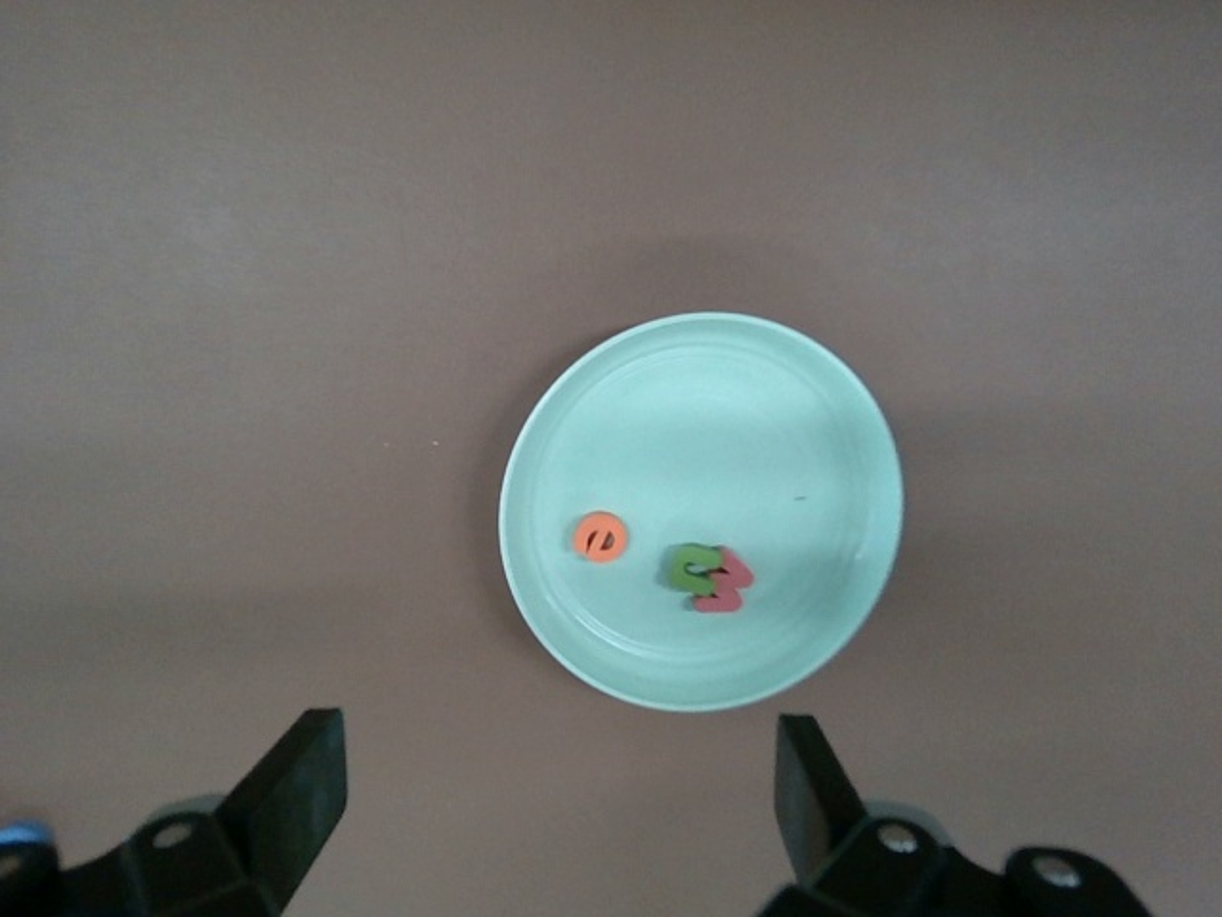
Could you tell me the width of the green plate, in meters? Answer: 0.198 m
